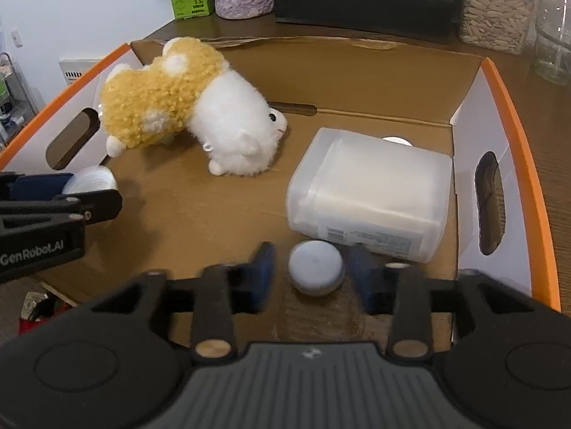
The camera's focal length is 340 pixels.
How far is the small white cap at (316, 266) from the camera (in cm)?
18.2
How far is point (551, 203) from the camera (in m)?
0.208
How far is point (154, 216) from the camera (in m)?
0.218
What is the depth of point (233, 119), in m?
0.219
